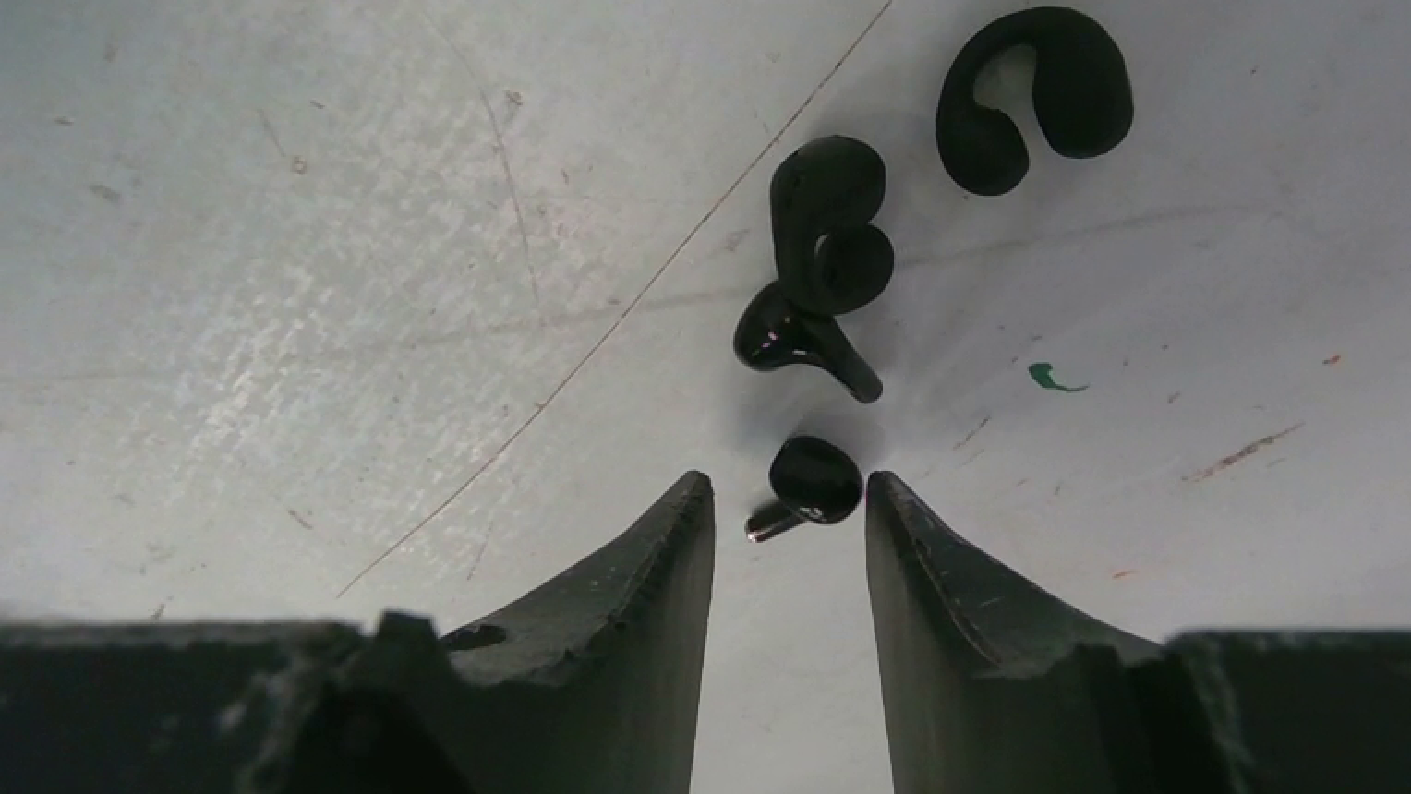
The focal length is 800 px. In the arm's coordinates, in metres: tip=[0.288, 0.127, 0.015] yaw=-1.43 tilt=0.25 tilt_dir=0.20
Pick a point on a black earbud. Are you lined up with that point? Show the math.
Black earbud: pixel (785, 336)
Where the gripper would land: (786, 467)
Error right in the image ≈ 0.001 m
Error up in the image ≈ 0.033 m
Image right, in the arm's axes = (cos(yaw), sin(yaw)) = (cos(-1.43), sin(-1.43)) = (0.140, -0.990)
Image up, in the arm's axes = (-sin(yaw), cos(yaw)) = (0.990, 0.140)
Move = error right * image right + error up * image up = 0.001 * (0.140, -0.990) + 0.033 * (0.990, 0.140) = (0.033, 0.004) m
New position = tip + move = (0.288, 0.127) + (0.033, 0.004) = (0.321, 0.131) m
Length of the move = sqrt(0.033^2 + 0.004^2) = 0.033 m
Lined up (within 0.02 m)? 0.033 >= 0.02, so no
